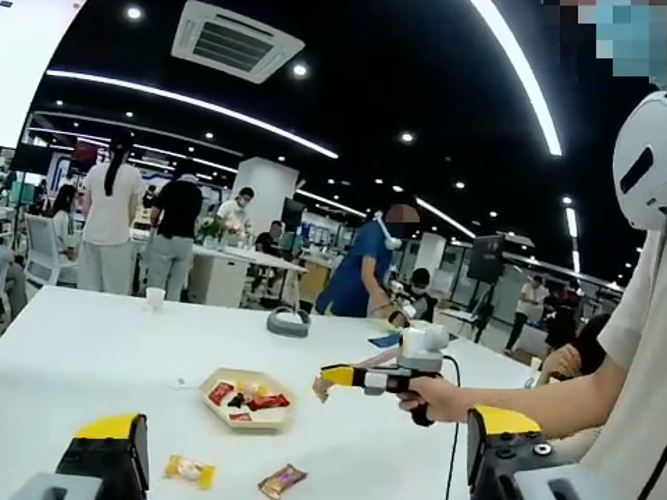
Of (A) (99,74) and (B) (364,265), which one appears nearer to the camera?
(B) (364,265)

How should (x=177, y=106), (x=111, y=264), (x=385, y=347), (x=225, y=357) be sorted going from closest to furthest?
(x=225, y=357) → (x=385, y=347) → (x=111, y=264) → (x=177, y=106)

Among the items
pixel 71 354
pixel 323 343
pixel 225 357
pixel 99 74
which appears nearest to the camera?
pixel 71 354

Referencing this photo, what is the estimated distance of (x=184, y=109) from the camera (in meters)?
4.108

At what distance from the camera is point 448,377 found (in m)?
1.044

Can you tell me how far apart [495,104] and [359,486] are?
9.921ft

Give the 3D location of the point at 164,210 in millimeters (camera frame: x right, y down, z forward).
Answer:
(-1364, -352, 2106)

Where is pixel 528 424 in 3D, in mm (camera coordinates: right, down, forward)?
(76, 61, 77)

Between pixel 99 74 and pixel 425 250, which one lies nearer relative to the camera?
pixel 99 74

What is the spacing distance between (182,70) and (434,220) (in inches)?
201.97

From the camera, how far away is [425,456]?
0.502 metres

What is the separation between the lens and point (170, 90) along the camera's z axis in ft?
9.494

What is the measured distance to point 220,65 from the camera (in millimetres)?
2148

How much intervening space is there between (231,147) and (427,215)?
4248 mm

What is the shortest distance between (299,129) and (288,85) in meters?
1.246

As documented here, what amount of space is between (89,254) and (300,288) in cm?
377.9

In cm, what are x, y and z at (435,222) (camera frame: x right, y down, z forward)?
(210.3, -57.9, 578.9)

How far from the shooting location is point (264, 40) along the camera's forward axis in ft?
5.754

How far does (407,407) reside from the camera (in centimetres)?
39.8

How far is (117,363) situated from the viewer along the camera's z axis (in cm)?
49.8

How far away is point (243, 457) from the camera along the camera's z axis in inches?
15.07

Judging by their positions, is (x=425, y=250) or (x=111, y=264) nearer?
(x=111, y=264)

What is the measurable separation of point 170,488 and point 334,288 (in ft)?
5.309
